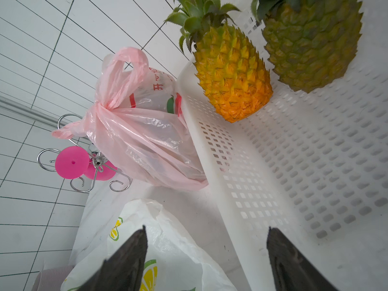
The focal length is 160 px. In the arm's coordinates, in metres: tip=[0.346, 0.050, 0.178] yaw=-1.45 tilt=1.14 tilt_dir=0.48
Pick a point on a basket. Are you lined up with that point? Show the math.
Basket: at (332, 163)
Spot straight below the gripper: (258, 243)
Error right in the picture ≈ 0.077 m
Error up in the picture ≈ 0.083 m
Picture right, in the arm's axes = (cos(yaw), sin(yaw)) = (cos(-1.45), sin(-1.45)) = (0.121, -0.993)
Picture up, in the arm's axes = (-sin(yaw), cos(yaw)) = (0.993, 0.121)
Move = error right × picture right + error up × picture up = 0.077 × (0.121, -0.993) + 0.083 × (0.993, 0.121) = (0.092, -0.066) m
Target = tip + move = (0.346, 0.050) + (0.092, -0.066) = (0.438, -0.016) m
Distance to move = √(0.092² + (-0.066)²) = 0.113 m
Lined up (within 0.02 m)? 0.113 ≥ 0.02, so no
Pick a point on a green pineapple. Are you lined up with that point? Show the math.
Green pineapple: at (311, 42)
Spot straight below the gripper: (258, 243)
Error right in the picture ≈ 0.096 m
Error up in the picture ≈ 0.170 m
Picture right, in the arm's axes = (cos(yaw), sin(yaw)) = (cos(-1.45), sin(-1.45)) = (0.121, -0.993)
Picture up, in the arm's axes = (-sin(yaw), cos(yaw)) = (0.993, 0.121)
Move = error right × picture right + error up × picture up = 0.096 × (0.121, -0.993) + 0.170 × (0.993, 0.121) = (0.180, -0.075) m
Target = tip + move = (0.346, 0.050) + (0.180, -0.075) = (0.526, -0.025) m
Distance to move = √(0.180² + (-0.075)²) = 0.195 m
Lined up (within 0.02 m)? 0.195 ≥ 0.02, so no
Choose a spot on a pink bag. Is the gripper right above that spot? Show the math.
Pink bag: at (141, 141)
Spot straight below the gripper: (258, 243)
Error right in the picture ≈ -0.129 m
Error up in the picture ≈ 0.120 m
Picture right, in the arm's axes = (cos(yaw), sin(yaw)) = (cos(-1.45), sin(-1.45)) = (0.121, -0.993)
Picture up, in the arm's axes = (-sin(yaw), cos(yaw)) = (0.993, 0.121)
Move = error right × picture right + error up × picture up = -0.129 × (0.121, -0.993) + 0.120 × (0.993, 0.121) = (0.104, 0.143) m
Target = tip + move = (0.346, 0.050) + (0.104, 0.143) = (0.450, 0.193) m
Distance to move = √(0.104² + 0.143²) = 0.177 m
Lined up (within 0.02 m)? 0.177 ≥ 0.02, so no
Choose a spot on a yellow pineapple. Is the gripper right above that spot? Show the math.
Yellow pineapple: at (231, 82)
Spot straight below the gripper: (258, 243)
Error right in the picture ≈ 0.000 m
Error up in the picture ≈ 0.181 m
Picture right, in the arm's axes = (cos(yaw), sin(yaw)) = (cos(-1.45), sin(-1.45)) = (0.121, -0.993)
Picture up, in the arm's axes = (-sin(yaw), cos(yaw)) = (0.993, 0.121)
Move = error right × picture right + error up × picture up = 0.000 × (0.121, -0.993) + 0.181 × (0.993, 0.121) = (0.180, 0.022) m
Target = tip + move = (0.346, 0.050) + (0.180, 0.022) = (0.526, 0.072) m
Distance to move = √(0.180² + 0.022²) = 0.181 m
Lined up (within 0.02 m)? 0.181 ≥ 0.02, so no
